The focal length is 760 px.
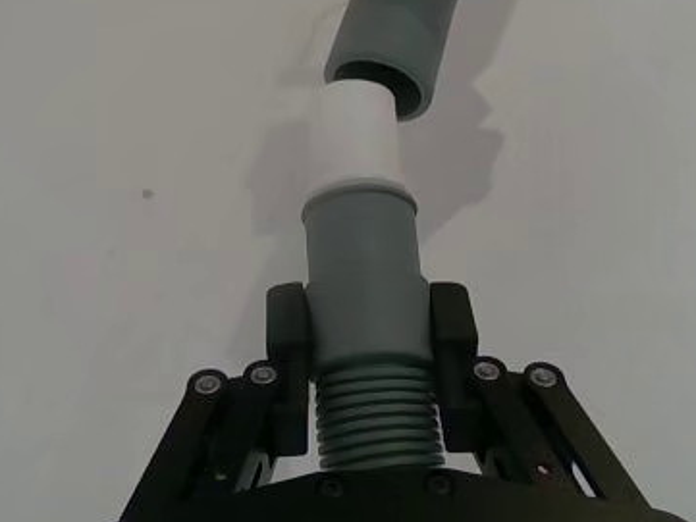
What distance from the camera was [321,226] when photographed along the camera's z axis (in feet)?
0.512

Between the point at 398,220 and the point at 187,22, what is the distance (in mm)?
254

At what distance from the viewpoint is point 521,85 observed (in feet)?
1.049

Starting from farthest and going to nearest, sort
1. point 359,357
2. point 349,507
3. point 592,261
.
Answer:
point 592,261 > point 359,357 > point 349,507

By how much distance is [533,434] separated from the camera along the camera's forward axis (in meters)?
0.126

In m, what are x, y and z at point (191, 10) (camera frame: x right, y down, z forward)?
(-0.078, -0.125, 0.371)

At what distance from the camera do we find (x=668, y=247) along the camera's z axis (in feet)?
0.902

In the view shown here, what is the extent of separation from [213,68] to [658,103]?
195mm

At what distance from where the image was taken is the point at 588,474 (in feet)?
0.387

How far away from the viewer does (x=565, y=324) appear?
0.861 feet

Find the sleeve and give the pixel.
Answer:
[394,29]

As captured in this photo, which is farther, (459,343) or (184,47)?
(184,47)

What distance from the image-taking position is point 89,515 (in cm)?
24.3

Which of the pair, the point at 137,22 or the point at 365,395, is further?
the point at 137,22

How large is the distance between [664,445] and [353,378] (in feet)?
0.463

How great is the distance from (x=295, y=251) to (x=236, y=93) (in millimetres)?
92

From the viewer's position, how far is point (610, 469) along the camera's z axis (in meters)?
0.119

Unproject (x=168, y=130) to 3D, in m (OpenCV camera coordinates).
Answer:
(-0.078, -0.057, 0.328)
